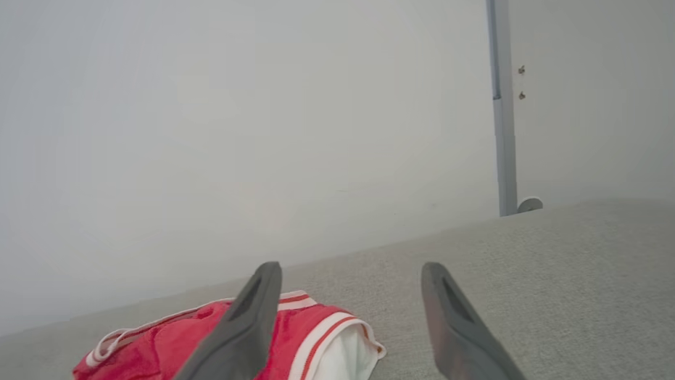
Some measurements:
Give me the depth of pixel (392,191). (Unit: mm) Number only.
569
Looking at this photo, what's the depth of pixel (69,237) in mm? Number only.
595
Determine whether pixel (669,25) is positioned farther from the camera than pixel (89,282). True or false?
false
Kindly provide the distance between pixel (89,282) and pixel (669,25). (Unit: mm) Number only.
1014
Guess how far pixel (394,161) is from the lens. (Unit: mm) Number only.
555
In this picture, how far from the camera is pixel (175,138) in mm? Number only.
548
Give me the range from the camera to pixel (170,235). (Unit: mm) Number only.
594
Can you measure pixel (170,235) to pixel (175,138) in mm? Number only.
160
